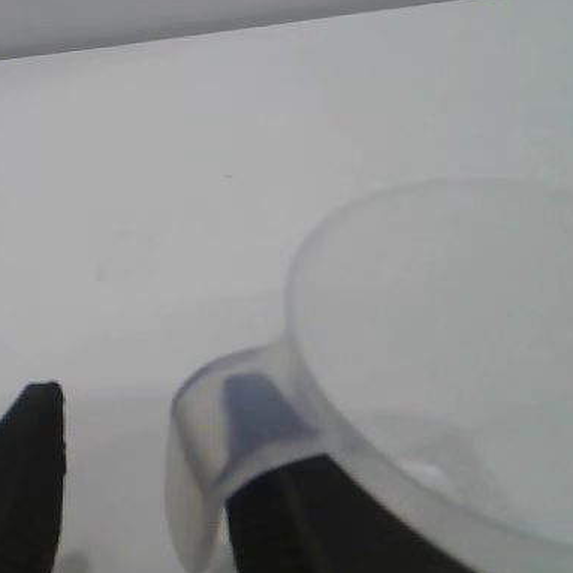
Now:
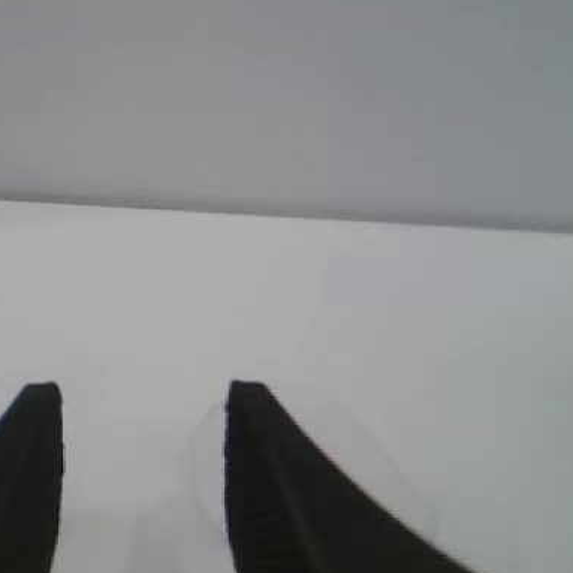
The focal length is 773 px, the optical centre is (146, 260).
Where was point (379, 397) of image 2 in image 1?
[563, 215]
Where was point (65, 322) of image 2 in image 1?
[97, 186]
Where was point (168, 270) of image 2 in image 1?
[231, 97]
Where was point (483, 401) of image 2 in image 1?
out of view
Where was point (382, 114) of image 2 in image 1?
out of view
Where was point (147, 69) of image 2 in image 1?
out of view
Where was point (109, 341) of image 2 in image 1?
[158, 201]
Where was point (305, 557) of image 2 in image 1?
on the gripper
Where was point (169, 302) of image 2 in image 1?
[237, 138]
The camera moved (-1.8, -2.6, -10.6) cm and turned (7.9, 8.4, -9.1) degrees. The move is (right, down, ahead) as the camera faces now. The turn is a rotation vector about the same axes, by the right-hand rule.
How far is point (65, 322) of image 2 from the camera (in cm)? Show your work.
In image 1: (97, 186)
Lens distortion: small
Without the rotation = (97, 186) rotated by (-7.9, -8.4, 9.1) degrees = (-14, 276)
Disparity in x = -14 − 65 = -79 px
Pixels from centre = -14 − 146 = -160 px
Depth = (focal length × move right − pixels from centre × move ahead) ÷ disparity = (773 × (-1.8) − (-160) × (-10.6)) ÷ (-79) = (-1391.4 − 1696) ÷ (-79) = -3087.4 ÷ (-79) = 39.1 cm
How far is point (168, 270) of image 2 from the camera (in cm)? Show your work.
In image 1: (231, 97)
Lens distortion: small
Without the rotation = (231, 97) rotated by (-7.9, -8.4, 9.1) degrees = (133, 212)
Disparity in y = 212 − 270 = -58 px
Pixels from centre = 212 − 260 = -48 px
Depth = (focal length × move down − pixels from centre × move ahead) ÷ disparity = (773 × (-2.6) − (-48) × (-10.6)) ÷ (-58) = (-2009.8 − 508.8) ÷ (-58) = -2518.6 ÷ (-58) = 43.4 cm
